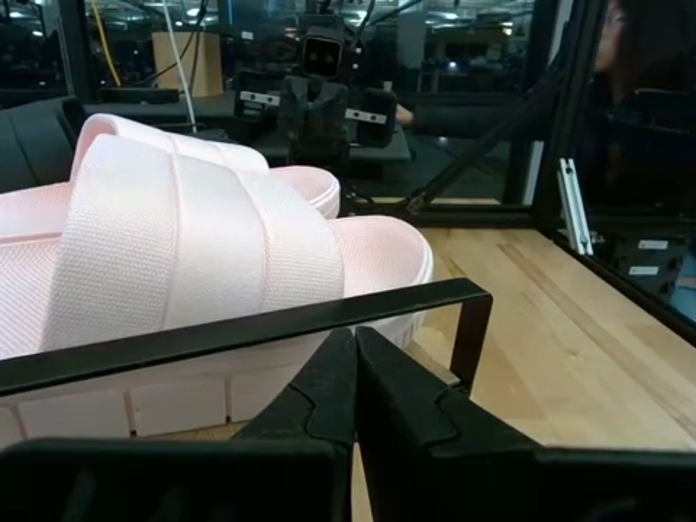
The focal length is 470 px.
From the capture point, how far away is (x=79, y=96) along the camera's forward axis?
104.7cm

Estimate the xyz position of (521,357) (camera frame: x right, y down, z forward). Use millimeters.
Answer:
(154, 87, 433)

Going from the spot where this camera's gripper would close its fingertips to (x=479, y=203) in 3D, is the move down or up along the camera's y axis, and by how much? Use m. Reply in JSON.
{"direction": "up", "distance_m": 0.117}

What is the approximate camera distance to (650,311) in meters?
0.531

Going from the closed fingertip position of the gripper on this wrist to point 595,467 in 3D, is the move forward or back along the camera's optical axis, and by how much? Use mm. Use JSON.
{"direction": "back", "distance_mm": 74}

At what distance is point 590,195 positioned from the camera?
0.795 metres

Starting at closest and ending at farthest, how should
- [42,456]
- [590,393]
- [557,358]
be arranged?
[42,456]
[590,393]
[557,358]

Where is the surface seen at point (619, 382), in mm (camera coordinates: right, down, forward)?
(225, 101, 407)

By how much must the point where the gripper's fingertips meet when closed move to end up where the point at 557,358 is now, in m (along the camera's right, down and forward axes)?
(0.185, 0.068, 0.324)

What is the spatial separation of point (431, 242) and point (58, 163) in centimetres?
53.2

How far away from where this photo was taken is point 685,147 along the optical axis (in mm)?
784

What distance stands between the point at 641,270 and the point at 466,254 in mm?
344

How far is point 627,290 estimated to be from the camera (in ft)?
1.884

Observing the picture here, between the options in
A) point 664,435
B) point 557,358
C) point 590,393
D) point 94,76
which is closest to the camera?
point 664,435

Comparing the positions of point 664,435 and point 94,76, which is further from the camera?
point 94,76

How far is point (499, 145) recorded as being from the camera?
2.577 feet

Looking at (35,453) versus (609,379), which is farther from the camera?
(609,379)

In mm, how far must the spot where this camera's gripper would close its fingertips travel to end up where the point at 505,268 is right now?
552

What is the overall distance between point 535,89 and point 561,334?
0.400m

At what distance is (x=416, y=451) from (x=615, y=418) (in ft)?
1.212

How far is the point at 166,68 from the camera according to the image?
3.618ft

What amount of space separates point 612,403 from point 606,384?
2.5 centimetres

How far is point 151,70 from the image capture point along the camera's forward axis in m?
1.129

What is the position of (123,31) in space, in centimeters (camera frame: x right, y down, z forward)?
(-54.8, -56.3, 110.6)

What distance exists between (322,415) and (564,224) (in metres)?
0.765

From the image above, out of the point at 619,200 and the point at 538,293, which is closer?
the point at 538,293

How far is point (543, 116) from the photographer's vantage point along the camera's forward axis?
0.719m
